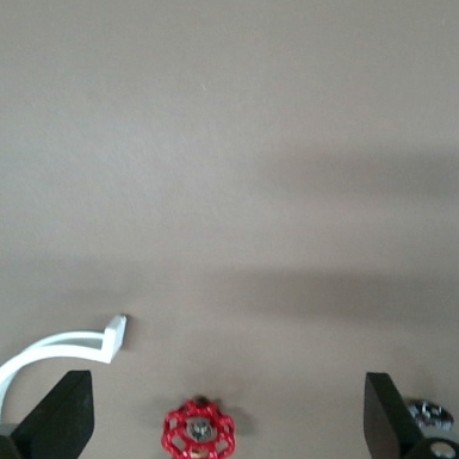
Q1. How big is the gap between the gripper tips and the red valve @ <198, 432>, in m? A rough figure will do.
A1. It measures 0.17 m.

